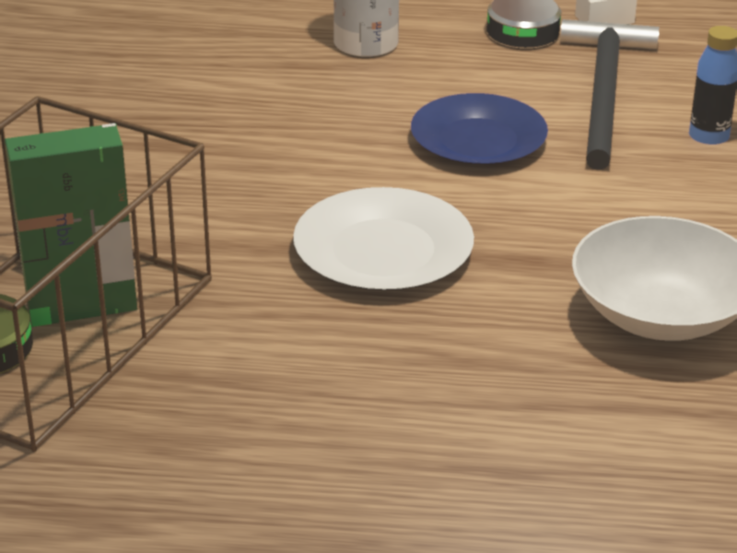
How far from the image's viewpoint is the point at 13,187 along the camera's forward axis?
144.5 centimetres

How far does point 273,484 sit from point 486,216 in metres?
0.434

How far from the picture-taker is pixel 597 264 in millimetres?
1573

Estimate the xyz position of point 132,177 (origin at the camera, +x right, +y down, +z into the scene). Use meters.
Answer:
(-0.239, -0.100, 1.737)

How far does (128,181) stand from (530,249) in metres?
0.414

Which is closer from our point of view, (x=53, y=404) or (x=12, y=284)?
(x=53, y=404)

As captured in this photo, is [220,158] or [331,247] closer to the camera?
[331,247]

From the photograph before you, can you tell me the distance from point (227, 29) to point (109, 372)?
652mm

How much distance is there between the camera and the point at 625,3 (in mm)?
1999

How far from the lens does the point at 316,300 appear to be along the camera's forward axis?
1568 millimetres

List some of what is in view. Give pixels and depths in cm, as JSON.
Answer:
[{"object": "hammer", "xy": [605, 76], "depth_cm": 186.3}, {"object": "plate", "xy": [383, 238], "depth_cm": 164.4}]

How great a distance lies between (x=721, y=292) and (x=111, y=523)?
595mm

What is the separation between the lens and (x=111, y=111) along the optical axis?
6.048 feet

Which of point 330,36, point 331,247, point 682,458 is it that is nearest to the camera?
point 682,458

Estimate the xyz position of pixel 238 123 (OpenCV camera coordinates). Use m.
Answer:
(-0.139, -0.162, 1.825)

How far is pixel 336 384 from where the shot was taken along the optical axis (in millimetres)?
1469

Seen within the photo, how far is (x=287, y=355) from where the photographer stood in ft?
4.926

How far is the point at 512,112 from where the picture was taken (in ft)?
5.988
